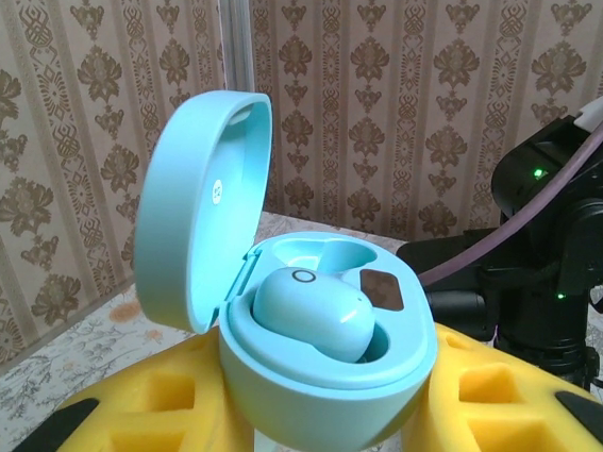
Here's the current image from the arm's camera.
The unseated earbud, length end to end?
0.021 meters
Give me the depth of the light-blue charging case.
0.068 meters
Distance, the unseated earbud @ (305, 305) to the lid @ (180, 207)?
0.025 meters
